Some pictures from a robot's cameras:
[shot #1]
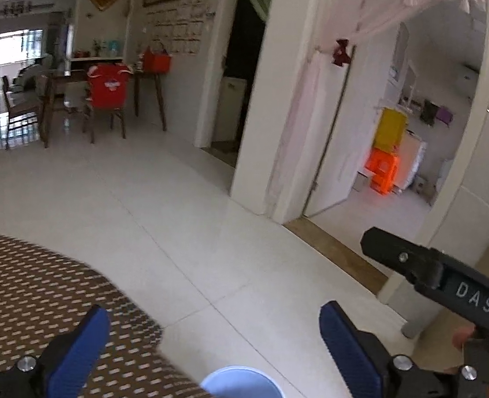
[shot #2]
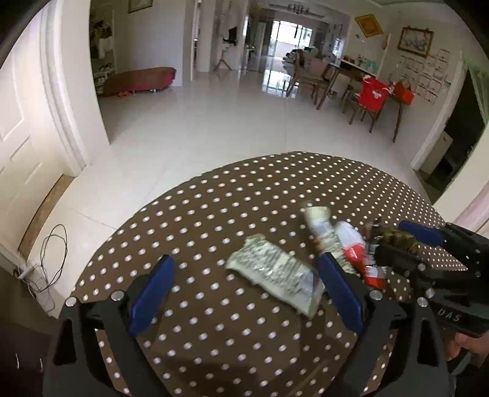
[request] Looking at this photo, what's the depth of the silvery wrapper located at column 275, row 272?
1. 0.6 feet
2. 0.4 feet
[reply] 2
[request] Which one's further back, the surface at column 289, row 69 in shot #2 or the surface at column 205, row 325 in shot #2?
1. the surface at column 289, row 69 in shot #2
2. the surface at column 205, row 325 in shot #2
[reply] 1
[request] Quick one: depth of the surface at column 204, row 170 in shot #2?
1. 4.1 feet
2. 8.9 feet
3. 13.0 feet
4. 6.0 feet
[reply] 1
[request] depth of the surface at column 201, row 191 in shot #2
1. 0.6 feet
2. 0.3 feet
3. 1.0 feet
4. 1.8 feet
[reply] 1
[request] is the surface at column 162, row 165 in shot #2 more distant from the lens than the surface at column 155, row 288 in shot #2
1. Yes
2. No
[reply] 1
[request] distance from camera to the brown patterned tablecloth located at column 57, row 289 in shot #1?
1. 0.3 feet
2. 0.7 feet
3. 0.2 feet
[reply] 2
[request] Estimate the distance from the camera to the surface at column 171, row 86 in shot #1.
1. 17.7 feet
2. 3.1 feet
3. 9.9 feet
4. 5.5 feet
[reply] 3
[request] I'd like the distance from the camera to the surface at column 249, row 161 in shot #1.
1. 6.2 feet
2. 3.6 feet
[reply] 1
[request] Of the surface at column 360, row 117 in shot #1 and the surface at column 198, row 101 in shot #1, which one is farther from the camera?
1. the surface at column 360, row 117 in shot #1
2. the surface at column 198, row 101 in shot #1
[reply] 2
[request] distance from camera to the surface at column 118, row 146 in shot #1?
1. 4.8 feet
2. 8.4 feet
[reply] 2
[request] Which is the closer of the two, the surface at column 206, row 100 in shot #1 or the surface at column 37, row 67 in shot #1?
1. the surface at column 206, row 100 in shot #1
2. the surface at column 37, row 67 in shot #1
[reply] 1
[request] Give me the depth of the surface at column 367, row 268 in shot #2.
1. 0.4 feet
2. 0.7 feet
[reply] 1
